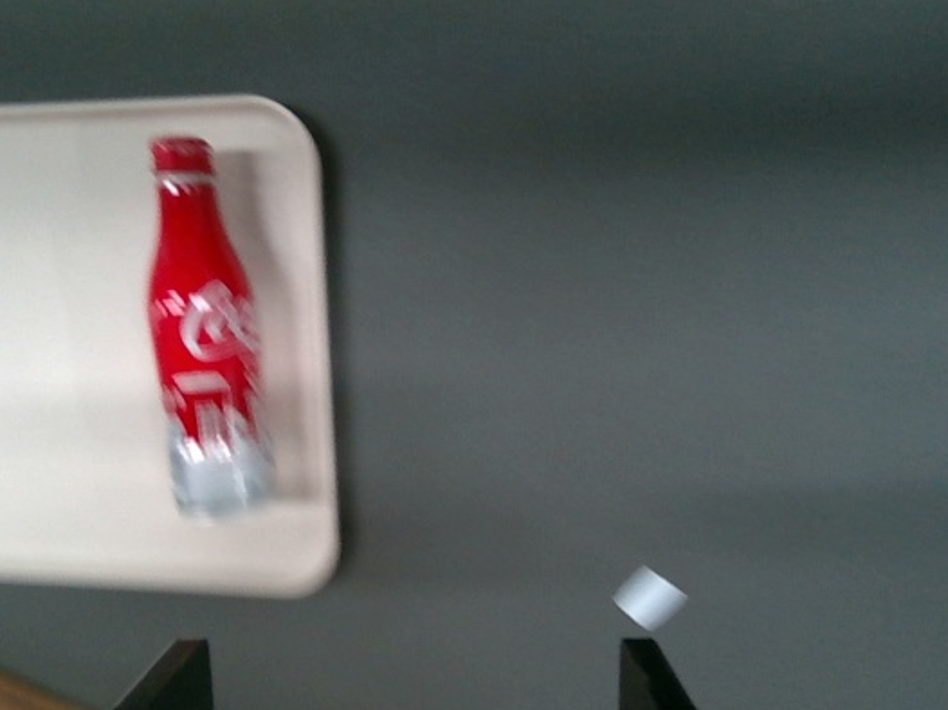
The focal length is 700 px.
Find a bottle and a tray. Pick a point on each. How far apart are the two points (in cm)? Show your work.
Bottle: pixel (200, 303), depth: about 33.3 cm
Tray: pixel (17, 440), depth: about 40.9 cm
Difference in the image plane: about 15.4 cm
Depth difference = 40.9 - 33.3 = 7.6 cm
Distance = sqrt(difference in the image plane^2 + depth difference^2) = sqrt(15.4^2 + 7.6^2) = 17.2 cm
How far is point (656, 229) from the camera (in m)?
0.345
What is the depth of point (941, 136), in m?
0.322
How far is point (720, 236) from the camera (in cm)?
34.2
